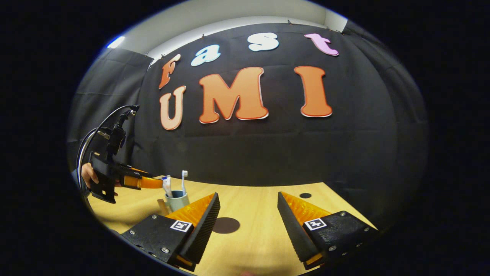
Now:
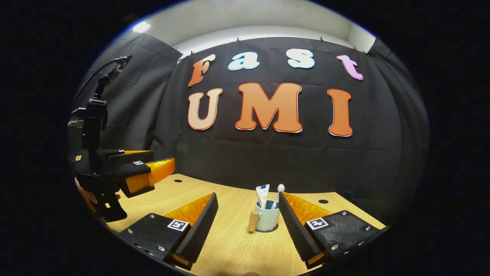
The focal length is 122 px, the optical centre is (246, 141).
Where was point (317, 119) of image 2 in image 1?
[285, 100]
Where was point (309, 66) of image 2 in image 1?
[272, 47]
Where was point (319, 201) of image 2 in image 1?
[301, 194]
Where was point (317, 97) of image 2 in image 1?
[283, 78]
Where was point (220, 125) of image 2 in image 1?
[188, 122]
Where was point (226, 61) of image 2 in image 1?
[190, 58]
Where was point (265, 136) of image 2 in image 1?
[231, 127]
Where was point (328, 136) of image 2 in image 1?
[302, 118]
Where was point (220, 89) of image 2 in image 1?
[184, 87]
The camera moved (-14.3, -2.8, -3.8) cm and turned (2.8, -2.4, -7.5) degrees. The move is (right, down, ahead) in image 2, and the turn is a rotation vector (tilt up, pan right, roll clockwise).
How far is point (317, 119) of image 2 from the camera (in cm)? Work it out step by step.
In image 1: (285, 100)
Lens distortion: too large to triangulate
Estimated depth ≈ 54.8 cm
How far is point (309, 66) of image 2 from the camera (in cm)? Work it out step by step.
In image 1: (272, 47)
Lens distortion: too large to triangulate
Estimated depth ≈ 54.5 cm
